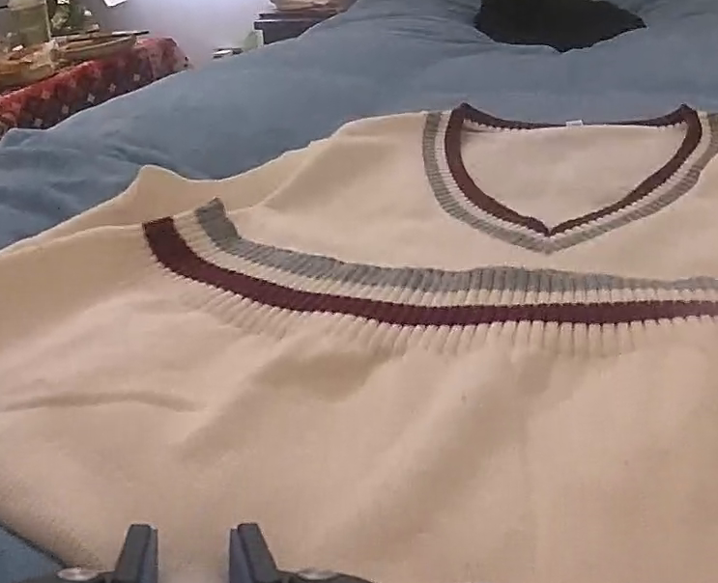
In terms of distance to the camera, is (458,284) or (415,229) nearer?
(458,284)

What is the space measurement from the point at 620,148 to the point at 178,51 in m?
1.440

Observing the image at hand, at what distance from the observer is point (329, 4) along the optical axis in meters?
1.809

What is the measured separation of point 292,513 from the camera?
0.156 meters

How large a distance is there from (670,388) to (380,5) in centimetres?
133.9

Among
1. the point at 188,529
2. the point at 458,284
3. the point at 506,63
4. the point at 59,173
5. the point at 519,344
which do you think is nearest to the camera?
the point at 188,529

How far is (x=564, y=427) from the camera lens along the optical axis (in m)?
0.175

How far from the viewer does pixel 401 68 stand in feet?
2.362

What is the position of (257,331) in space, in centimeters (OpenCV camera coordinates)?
(-3.4, 1.4, 24.1)

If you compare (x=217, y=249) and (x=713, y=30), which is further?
(x=713, y=30)

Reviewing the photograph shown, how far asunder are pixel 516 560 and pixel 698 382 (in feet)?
0.271

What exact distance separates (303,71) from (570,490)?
58.5 cm

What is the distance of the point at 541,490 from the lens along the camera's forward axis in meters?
0.156

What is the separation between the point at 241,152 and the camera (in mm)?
469

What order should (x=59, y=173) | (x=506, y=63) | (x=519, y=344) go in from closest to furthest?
(x=519, y=344), (x=59, y=173), (x=506, y=63)

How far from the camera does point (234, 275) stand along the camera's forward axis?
289 millimetres

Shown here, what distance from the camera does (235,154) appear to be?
1.521ft

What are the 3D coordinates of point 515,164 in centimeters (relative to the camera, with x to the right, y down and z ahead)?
(9.4, -7.5, 41.3)

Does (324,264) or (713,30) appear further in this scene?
(713,30)

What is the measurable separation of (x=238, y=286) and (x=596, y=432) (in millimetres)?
157

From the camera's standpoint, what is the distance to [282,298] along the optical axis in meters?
0.268

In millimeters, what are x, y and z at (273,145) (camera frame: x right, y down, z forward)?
(-56, -101, 487)

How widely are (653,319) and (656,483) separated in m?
0.080
